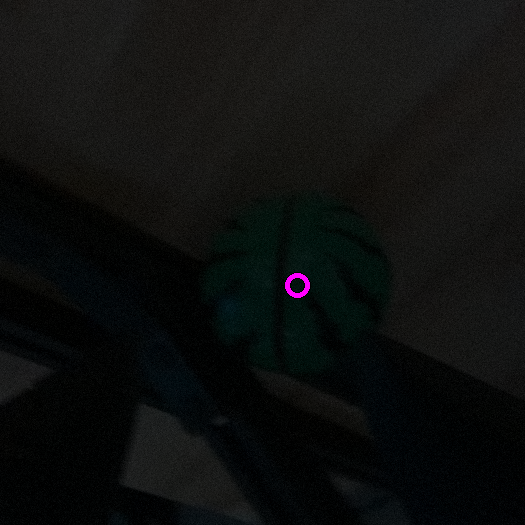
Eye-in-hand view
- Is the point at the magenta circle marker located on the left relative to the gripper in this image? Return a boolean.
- false
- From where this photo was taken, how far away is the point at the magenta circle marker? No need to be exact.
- about 5 in
